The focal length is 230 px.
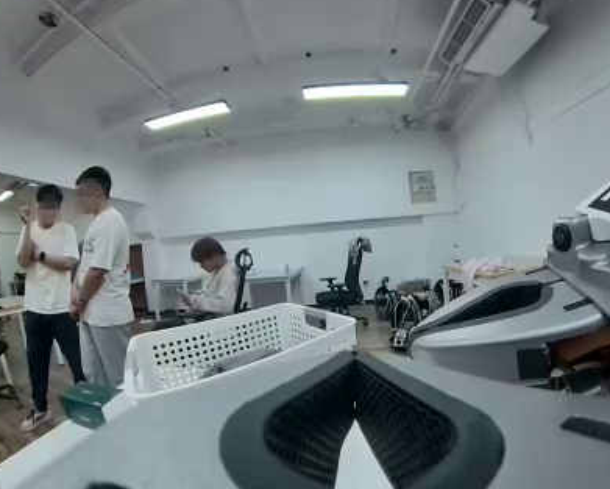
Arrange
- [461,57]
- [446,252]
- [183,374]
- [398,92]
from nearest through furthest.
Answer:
[183,374] → [461,57] → [398,92] → [446,252]

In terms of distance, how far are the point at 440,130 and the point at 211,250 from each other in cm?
420.9

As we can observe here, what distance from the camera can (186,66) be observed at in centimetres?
254.8

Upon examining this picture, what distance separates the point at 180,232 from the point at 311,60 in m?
3.660

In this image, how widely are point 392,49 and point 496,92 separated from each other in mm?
1518

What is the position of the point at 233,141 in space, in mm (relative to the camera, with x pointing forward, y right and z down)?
(4108, -1350, -1853)

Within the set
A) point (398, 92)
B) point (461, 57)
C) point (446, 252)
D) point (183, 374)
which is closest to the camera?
point (183, 374)

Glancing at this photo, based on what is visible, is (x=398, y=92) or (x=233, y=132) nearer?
(x=398, y=92)

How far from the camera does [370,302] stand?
3878 mm

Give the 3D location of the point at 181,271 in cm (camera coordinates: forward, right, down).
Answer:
(443.4, -238.3, 51.3)

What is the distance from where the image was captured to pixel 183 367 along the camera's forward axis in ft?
1.380

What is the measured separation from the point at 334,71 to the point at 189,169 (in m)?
3.137

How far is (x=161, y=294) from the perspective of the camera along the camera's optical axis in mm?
4442

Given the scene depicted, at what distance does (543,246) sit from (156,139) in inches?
241.22

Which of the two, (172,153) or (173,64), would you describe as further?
(172,153)

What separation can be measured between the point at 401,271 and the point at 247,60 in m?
3.961

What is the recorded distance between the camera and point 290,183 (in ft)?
13.148

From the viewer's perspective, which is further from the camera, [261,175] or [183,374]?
[261,175]

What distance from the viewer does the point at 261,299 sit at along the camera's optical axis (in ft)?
14.135

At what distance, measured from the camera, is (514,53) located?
1.374 m

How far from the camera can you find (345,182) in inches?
152.56

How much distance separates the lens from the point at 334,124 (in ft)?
11.981

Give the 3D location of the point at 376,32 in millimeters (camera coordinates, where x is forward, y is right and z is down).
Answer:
(2039, 715, -2442)
